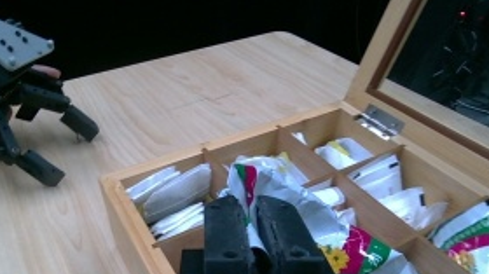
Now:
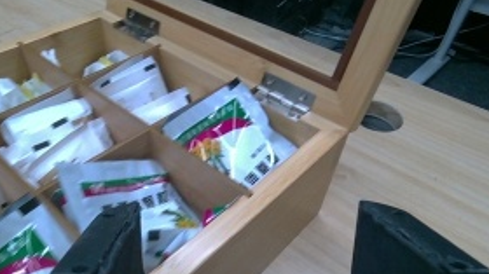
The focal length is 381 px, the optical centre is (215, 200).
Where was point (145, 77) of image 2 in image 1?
[388, 173]
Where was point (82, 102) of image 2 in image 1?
[337, 190]
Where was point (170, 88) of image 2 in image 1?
[405, 185]
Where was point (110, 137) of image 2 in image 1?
[358, 227]
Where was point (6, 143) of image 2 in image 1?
hidden
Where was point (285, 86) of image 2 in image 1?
out of view
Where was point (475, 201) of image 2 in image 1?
out of view
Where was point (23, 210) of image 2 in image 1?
out of view
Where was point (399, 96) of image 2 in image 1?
out of view
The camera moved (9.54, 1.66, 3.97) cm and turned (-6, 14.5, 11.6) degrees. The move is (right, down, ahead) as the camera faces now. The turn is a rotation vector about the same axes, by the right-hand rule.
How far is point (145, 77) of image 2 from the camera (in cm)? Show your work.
Same point in image 1: (388, 173)
Lens distortion: small
Without the rotation = (388, 173) rotated by (6, -14.5, -11.6) degrees = (272, 113)
Shift in x = 272 - 145 = 127 px
Pixels from centre = 272 - 215 = 57 px
Depth = (focal length * move right - pixels from centre * move ahead) / shift = (381 * 9.54 - 57 * 3.97) / 127 = (3634.74 - 226.29) / 127 = 3408.45 / 127 = 26.8 cm
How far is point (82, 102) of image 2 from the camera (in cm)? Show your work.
Same point in image 1: (337, 190)
Lens distortion: small
Without the rotation = (337, 190) rotated by (6, -14.5, -11.6) degrees = (230, 137)
Shift in x = 230 - 82 = 148 px
Pixels from centre = 230 - 215 = 15 px
Depth = (focal length * move right - pixels from centre * move ahead) / shift = (381 * 9.54 - 15 * 3.97) / 148 = (3634.74 - 59.55) / 148 = 3575.19 / 148 = 24.2 cm
